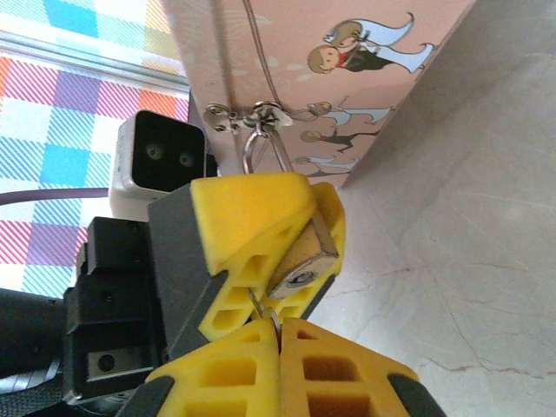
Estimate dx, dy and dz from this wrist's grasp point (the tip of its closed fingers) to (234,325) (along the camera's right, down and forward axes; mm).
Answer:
(-16, 6, 28)

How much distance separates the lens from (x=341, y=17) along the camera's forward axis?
94 mm

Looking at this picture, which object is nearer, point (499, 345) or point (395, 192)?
point (499, 345)

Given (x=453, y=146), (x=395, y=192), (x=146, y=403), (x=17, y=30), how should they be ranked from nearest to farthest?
1. (x=146, y=403)
2. (x=453, y=146)
3. (x=395, y=192)
4. (x=17, y=30)

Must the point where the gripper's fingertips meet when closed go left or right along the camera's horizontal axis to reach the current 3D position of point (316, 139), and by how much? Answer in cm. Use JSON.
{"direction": "right", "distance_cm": 1.9}

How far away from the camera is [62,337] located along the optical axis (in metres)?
0.171

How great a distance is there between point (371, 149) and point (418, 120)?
0.041 metres

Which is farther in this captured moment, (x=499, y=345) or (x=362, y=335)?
(x=362, y=335)

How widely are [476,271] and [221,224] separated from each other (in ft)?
0.395

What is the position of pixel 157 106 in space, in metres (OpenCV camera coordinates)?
(-0.292, -0.259, 0.853)

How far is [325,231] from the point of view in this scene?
0.109 m

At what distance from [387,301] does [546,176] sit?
0.106 meters

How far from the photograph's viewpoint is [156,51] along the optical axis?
758 mm

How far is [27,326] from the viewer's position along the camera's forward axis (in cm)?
16.3

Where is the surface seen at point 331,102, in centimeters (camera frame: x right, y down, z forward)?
(2.3, -4.2, 13.4)

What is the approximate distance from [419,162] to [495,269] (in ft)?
0.235

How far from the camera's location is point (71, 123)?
0.769 meters

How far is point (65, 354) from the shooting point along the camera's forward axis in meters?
0.123

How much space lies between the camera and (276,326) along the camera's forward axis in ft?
0.279

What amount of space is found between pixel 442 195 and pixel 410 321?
2.75 inches

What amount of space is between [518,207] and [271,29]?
4.76 inches

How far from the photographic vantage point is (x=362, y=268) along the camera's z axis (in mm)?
227

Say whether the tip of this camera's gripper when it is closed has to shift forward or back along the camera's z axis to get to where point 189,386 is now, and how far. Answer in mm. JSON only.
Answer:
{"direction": "back", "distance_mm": 32}

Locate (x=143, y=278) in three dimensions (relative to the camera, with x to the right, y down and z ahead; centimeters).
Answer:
(-5.4, 2.9, 14.2)

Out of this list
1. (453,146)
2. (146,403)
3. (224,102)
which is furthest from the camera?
(453,146)

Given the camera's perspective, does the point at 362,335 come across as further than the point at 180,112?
No

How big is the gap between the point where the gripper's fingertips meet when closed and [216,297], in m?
0.024
